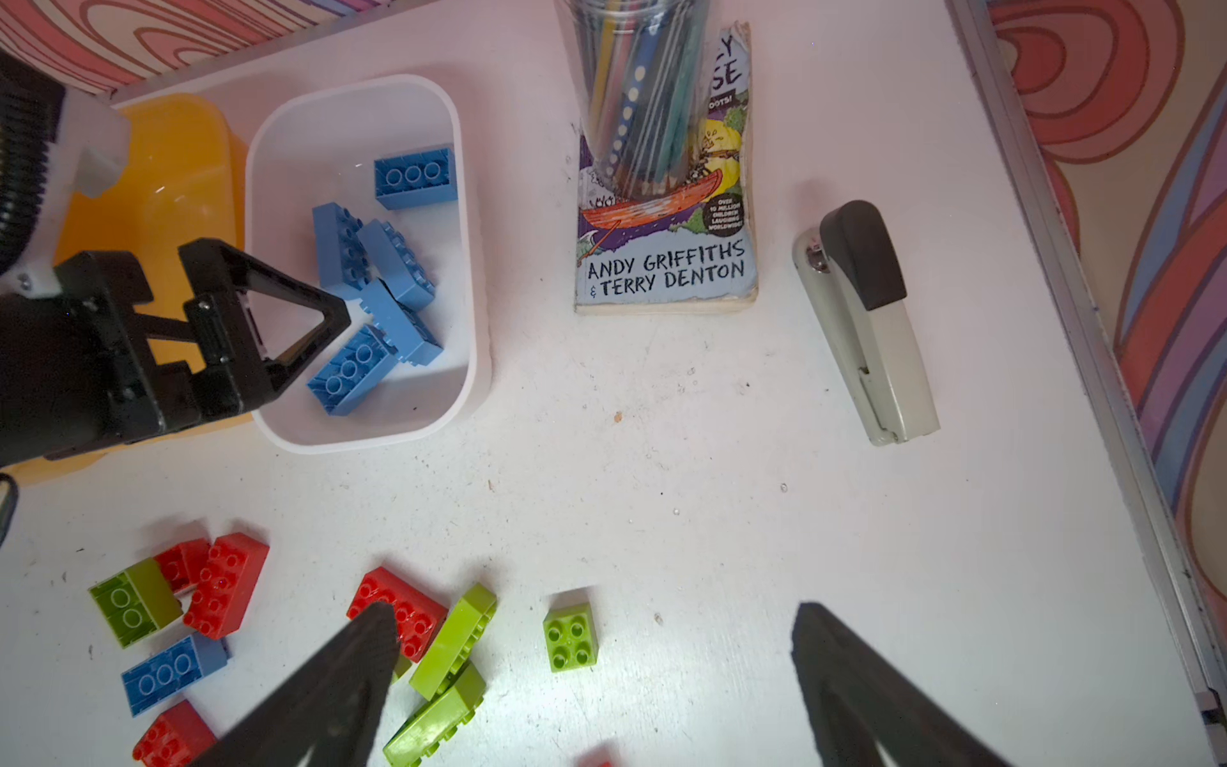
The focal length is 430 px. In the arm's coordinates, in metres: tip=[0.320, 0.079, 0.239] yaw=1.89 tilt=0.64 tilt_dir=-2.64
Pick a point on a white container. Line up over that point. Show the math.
White container: pixel (317, 145)
Spot straight below the gripper: (627, 507)
Gap right in the image ≈ -0.240 m
Gap up in the image ≈ 0.266 m
Image right, in the arm's axes = (cos(yaw), sin(yaw)) = (cos(1.89), sin(1.89)) = (-0.314, 0.949)
Image up, in the arm's axes = (-sin(yaw), cos(yaw)) = (-0.949, -0.314)
Move = gap right × image right + gap up × image up = -0.240 × (-0.314, 0.949) + 0.266 × (-0.949, -0.314) = (-0.177, -0.311) m
New position = tip + move = (0.320, 0.079) + (-0.177, -0.311) = (0.143, -0.232) m
Length of the move = √((-0.177)² + (-0.311)²) = 0.358 m
Lined up already (within 0.02 m)? 0.358 ≥ 0.02, so no
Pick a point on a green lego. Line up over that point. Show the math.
Green lego: pixel (462, 629)
Spot straight below the gripper: (627, 507)
Gap right in the image ≈ -0.110 m
Gap up in the image ≈ -0.073 m
Image right, in the arm's axes = (cos(yaw), sin(yaw)) = (cos(1.89), sin(1.89)) = (-0.314, 0.949)
Image up, in the arm's axes = (-sin(yaw), cos(yaw)) = (-0.949, -0.314)
Move = gap right × image right + gap up × image up = -0.110 × (-0.314, 0.949) + (-0.073) × (-0.949, -0.314) = (0.104, -0.081) m
New position = tip + move = (0.320, 0.079) + (0.104, -0.081) = (0.424, -0.002) m
Length of the move = √(0.104² + (-0.081)²) = 0.132 m
Lined up already (within 0.02 m)? 0.132 ≥ 0.02, so no
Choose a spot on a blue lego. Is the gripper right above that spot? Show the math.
Blue lego: pixel (193, 656)
Spot straight below the gripper: (627, 507)
Gap right in the image ≈ -0.329 m
Gap up in the image ≈ -0.104 m
Image right, in the arm's axes = (cos(yaw), sin(yaw)) = (cos(1.89), sin(1.89)) = (-0.314, 0.949)
Image up, in the arm's axes = (-sin(yaw), cos(yaw)) = (-0.949, -0.314)
Move = gap right × image right + gap up × image up = -0.329 × (-0.314, 0.949) + (-0.104) × (-0.949, -0.314) = (0.202, -0.280) m
New position = tip + move = (0.320, 0.079) + (0.202, -0.280) = (0.522, -0.201) m
Length of the move = √(0.202² + (-0.280)²) = 0.345 m
Lined up (within 0.02 m)? 0.345 ≥ 0.02, so no
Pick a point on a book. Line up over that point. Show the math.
Book: pixel (662, 254)
Spot straight below the gripper: (627, 507)
Gap right in the image ≈ 0.030 m
Gap up in the image ≈ 0.170 m
Image right, in the arm's axes = (cos(yaw), sin(yaw)) = (cos(1.89), sin(1.89)) = (-0.314, 0.949)
Image up, in the arm's axes = (-sin(yaw), cos(yaw)) = (-0.949, -0.314)
Move = gap right × image right + gap up × image up = 0.030 × (-0.314, 0.949) + 0.170 × (-0.949, -0.314) = (-0.171, -0.025) m
New position = tip + move = (0.320, 0.079) + (-0.171, -0.025) = (0.149, 0.054) m
Length of the move = √((-0.171)² + (-0.025)²) = 0.173 m
Lined up already (within 0.02 m)? 0.173 ≥ 0.02, so no
